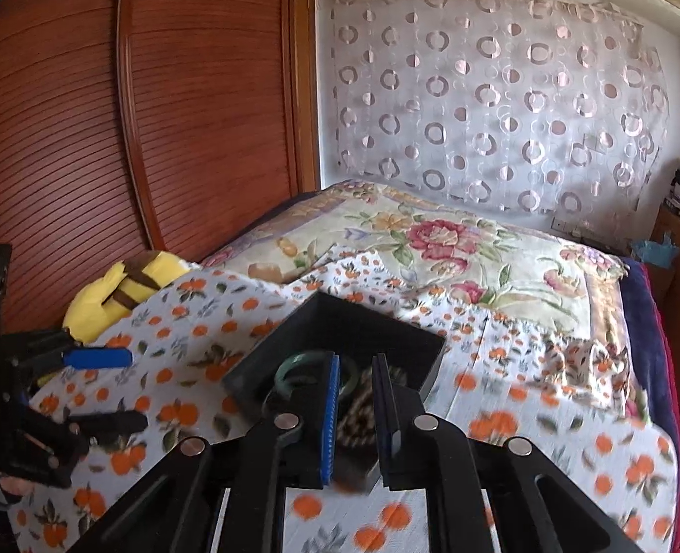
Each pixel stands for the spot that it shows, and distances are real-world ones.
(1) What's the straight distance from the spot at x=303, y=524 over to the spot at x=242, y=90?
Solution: 1.191 meters
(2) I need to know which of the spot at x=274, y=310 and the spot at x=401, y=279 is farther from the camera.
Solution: the spot at x=401, y=279
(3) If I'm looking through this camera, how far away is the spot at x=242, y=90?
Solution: 0.923 meters
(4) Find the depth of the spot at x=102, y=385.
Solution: 0.254 meters
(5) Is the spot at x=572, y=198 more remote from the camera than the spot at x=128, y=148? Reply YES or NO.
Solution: YES
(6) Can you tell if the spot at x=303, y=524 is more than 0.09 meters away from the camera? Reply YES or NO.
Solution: YES
